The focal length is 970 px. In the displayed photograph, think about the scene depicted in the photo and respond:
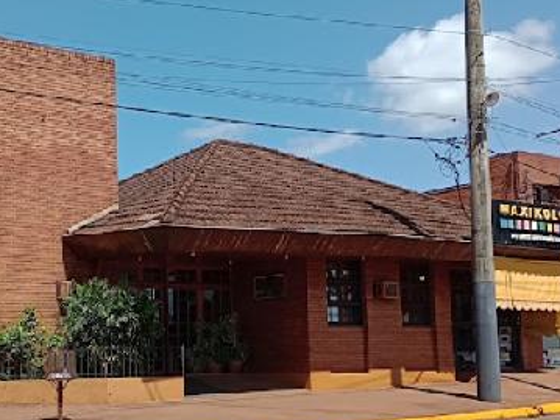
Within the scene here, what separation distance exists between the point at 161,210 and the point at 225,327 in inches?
146

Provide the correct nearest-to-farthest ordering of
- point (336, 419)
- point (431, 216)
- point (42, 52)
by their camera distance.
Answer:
point (336, 419) → point (42, 52) → point (431, 216)

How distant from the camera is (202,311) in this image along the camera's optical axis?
2177cm

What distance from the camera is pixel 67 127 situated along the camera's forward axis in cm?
2038

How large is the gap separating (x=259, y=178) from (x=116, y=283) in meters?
4.29

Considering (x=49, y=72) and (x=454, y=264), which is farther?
(x=454, y=264)

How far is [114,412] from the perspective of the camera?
53.9 feet

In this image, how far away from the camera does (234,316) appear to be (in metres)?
21.6

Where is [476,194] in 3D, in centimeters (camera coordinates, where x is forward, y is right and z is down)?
(1983, 387, -29)

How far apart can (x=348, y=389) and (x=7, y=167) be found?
28.4ft

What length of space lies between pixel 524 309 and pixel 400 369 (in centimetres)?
539

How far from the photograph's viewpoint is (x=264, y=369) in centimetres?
2158

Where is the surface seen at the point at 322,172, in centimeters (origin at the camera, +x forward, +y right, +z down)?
(2463, 103, -92)

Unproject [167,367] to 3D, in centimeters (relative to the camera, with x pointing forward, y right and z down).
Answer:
(1990, -233, 327)

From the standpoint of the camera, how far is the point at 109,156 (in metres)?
21.0

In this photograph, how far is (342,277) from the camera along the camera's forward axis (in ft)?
71.8

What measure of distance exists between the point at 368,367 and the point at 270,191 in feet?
14.7

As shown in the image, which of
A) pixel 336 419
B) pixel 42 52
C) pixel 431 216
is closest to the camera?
pixel 336 419

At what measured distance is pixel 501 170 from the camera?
30253 mm

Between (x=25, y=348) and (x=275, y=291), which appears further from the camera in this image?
(x=275, y=291)

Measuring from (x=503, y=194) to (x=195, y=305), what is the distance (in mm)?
12285

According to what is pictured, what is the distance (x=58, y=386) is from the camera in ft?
49.9

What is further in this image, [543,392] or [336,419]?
[543,392]
